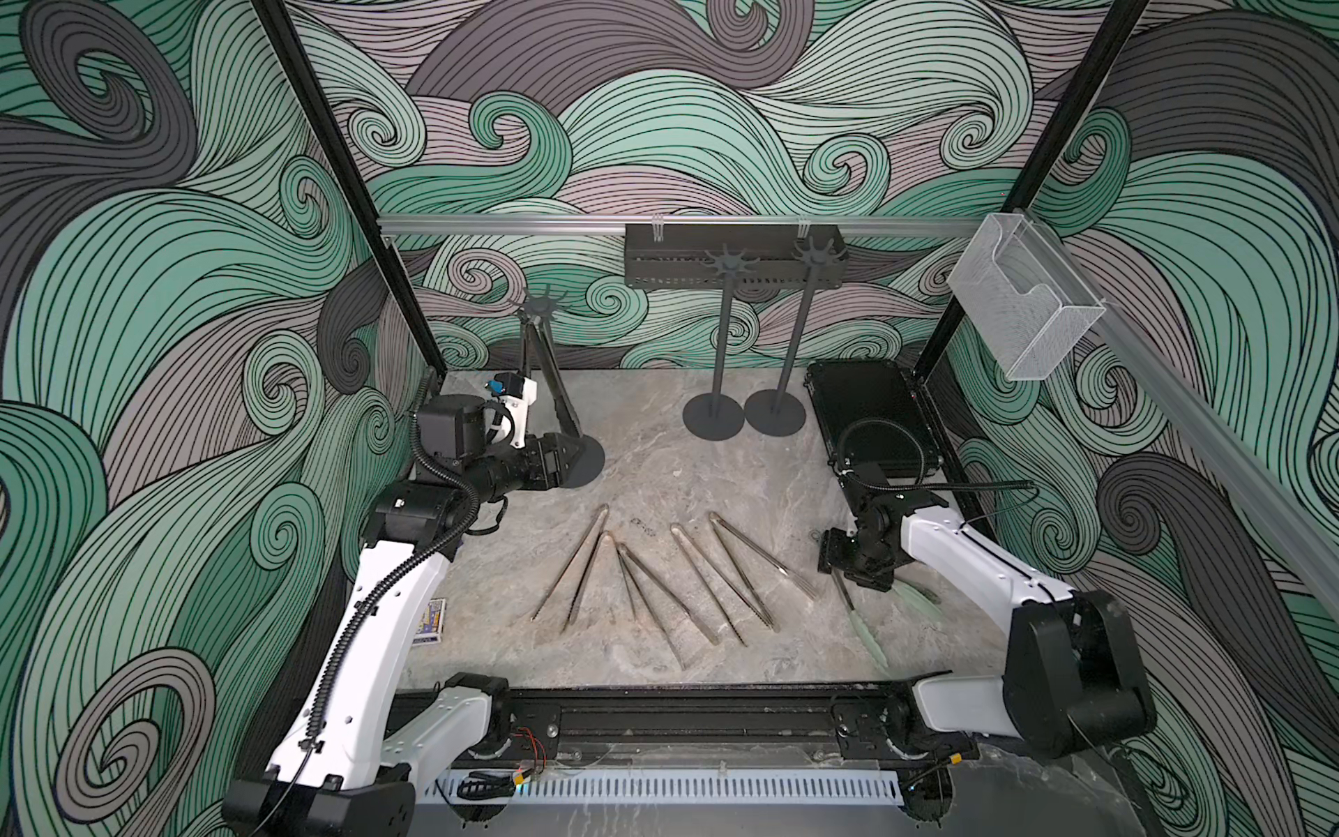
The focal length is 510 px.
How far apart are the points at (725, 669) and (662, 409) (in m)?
0.558
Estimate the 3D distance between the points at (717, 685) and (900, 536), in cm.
39.6
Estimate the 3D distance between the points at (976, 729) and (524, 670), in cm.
62.0
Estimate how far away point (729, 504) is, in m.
1.006
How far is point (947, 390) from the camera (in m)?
1.192
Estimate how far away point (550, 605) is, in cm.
87.7
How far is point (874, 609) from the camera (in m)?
0.870
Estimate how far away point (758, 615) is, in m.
0.866
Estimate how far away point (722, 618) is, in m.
0.860
